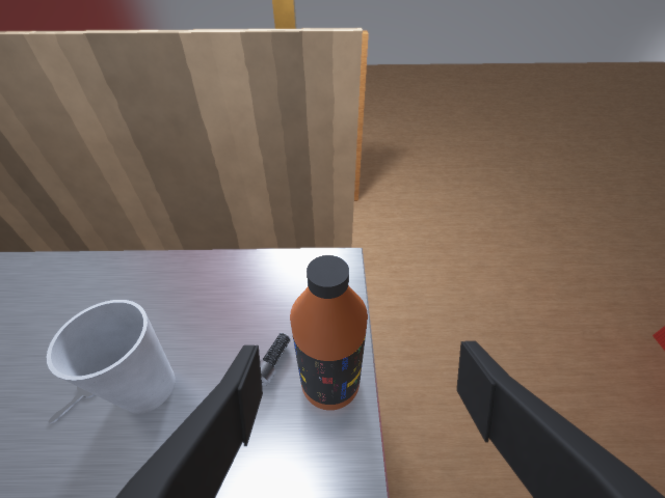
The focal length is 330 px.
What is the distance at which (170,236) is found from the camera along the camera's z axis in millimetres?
879

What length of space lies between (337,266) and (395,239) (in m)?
1.648

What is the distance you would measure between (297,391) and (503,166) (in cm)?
253.3

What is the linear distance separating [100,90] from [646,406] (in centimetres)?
190.0

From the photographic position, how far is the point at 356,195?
206.3 cm

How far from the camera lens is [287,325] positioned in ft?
1.309

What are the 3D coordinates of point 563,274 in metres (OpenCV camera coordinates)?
(1.165, 0.128, 1.644)

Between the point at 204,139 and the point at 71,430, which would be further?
the point at 204,139

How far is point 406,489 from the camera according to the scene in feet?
3.343

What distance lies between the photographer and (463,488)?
1.020m

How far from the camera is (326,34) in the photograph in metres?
0.558

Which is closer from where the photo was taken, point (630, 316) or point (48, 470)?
point (48, 470)

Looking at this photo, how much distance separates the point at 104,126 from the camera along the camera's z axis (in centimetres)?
66.6

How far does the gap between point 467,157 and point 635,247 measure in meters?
1.172

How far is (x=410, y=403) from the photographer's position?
1.204 metres

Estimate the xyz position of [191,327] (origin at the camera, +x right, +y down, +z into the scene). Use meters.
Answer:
(-0.172, 0.096, 0.398)

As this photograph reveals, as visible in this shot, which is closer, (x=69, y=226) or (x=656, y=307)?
(x=69, y=226)

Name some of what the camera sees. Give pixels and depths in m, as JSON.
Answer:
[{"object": "cup", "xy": [104, 347], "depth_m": 0.315}, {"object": "bolt", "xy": [273, 358], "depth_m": 0.351}, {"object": "bottle", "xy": [328, 334], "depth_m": 0.238}]
